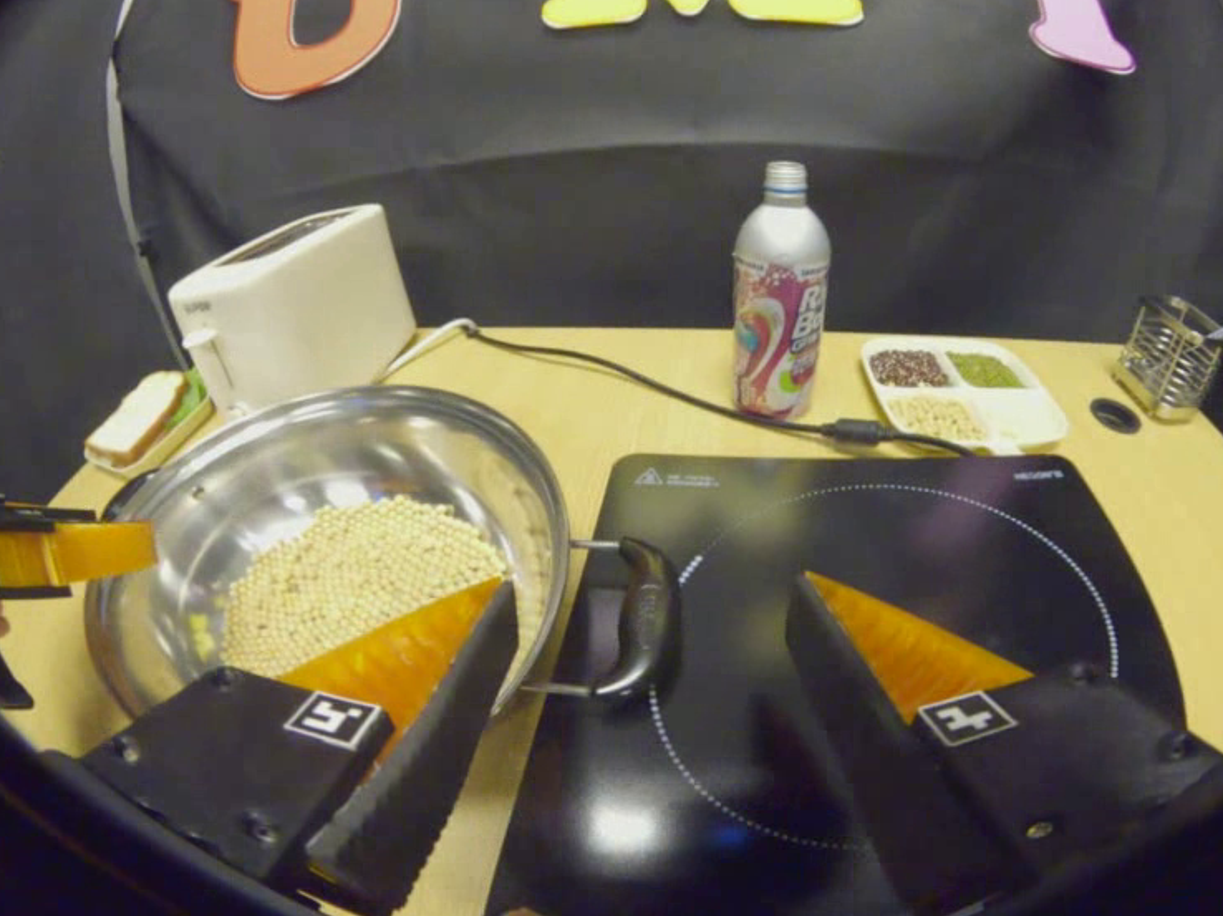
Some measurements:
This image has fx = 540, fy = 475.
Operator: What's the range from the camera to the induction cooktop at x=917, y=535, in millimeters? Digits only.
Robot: 227
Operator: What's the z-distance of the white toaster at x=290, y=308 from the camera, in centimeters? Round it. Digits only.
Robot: 34
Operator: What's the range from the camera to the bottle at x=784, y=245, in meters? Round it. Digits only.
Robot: 0.33
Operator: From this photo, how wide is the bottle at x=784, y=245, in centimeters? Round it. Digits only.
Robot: 6
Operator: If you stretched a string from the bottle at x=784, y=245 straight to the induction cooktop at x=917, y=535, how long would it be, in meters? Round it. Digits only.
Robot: 0.21
